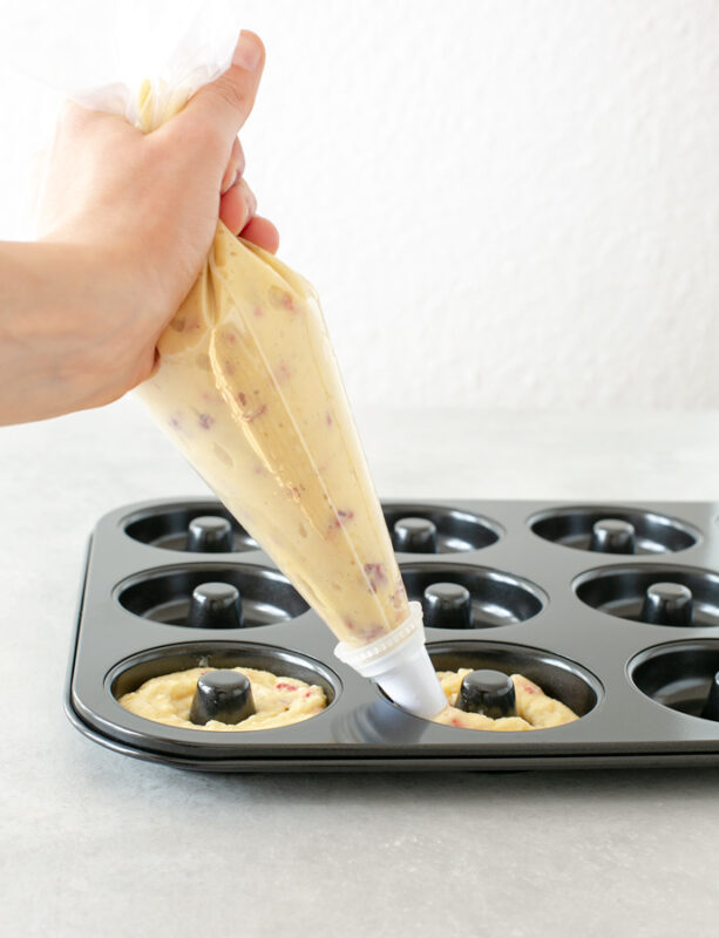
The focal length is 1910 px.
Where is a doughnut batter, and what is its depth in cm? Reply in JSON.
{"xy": [264, 695], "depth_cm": 66.7}
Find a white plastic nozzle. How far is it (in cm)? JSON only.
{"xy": [400, 666], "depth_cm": 61.0}
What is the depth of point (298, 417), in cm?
56.2
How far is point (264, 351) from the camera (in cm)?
54.9
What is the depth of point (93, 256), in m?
0.524
